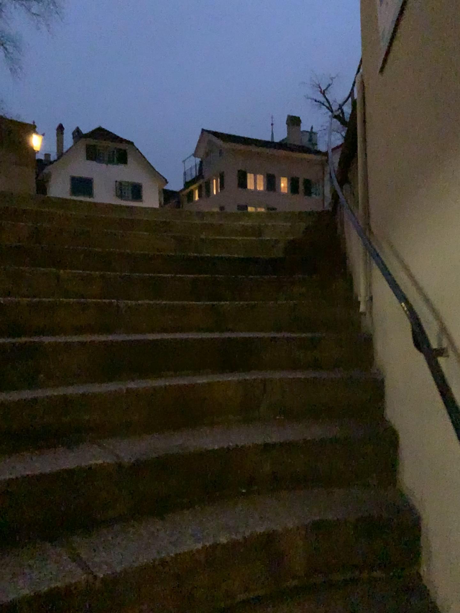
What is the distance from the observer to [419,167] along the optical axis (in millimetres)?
1479

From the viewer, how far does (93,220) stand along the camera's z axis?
3598 mm

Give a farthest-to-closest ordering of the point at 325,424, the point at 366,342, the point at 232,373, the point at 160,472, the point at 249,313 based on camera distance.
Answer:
1. the point at 249,313
2. the point at 366,342
3. the point at 232,373
4. the point at 325,424
5. the point at 160,472

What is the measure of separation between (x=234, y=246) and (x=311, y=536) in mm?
2348

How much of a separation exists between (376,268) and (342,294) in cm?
78

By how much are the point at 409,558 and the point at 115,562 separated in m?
0.87

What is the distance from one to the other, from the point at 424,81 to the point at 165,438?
1365 mm

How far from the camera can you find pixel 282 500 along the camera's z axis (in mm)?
1612

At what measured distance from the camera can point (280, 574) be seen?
145 centimetres

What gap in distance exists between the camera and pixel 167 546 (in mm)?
1307

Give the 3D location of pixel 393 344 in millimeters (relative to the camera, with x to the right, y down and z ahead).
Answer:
(629, 173, 1955)

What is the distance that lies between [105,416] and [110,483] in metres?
0.37

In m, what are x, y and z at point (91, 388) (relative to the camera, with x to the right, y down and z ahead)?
(-0.53, 0.34, 1.94)

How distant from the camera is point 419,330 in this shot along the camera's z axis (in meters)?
1.29

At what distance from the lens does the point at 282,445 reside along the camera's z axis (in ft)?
6.07

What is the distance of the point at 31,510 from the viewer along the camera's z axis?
1.40 m

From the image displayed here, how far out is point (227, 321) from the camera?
268 centimetres

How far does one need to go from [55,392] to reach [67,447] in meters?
0.28

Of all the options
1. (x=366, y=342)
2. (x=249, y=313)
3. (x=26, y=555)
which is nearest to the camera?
(x=26, y=555)

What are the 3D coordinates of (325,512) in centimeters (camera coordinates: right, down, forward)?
(29, 64, 154)

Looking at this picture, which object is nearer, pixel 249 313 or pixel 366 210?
pixel 366 210

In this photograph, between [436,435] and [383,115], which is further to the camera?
[383,115]

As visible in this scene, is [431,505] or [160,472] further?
[160,472]
